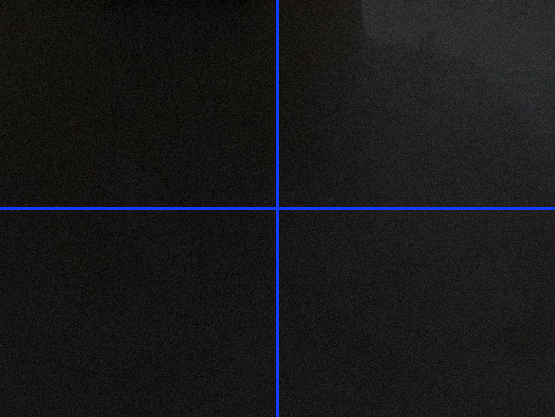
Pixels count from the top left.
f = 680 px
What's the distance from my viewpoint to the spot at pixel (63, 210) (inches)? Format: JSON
{"estimate_in": 3.2}
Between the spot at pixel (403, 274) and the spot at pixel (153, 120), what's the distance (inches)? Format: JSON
{"estimate_in": 1.4}
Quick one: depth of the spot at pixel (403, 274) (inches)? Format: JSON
{"estimate_in": 3.3}
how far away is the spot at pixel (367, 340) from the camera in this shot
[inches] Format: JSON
{"estimate_in": 3.2}
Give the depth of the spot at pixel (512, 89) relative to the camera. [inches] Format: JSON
{"estimate_in": 3.7}
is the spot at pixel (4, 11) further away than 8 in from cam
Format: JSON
{"estimate": false}
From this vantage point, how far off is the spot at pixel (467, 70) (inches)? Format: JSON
{"estimate_in": 3.7}
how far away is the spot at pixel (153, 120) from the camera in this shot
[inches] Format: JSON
{"estimate_in": 3.4}
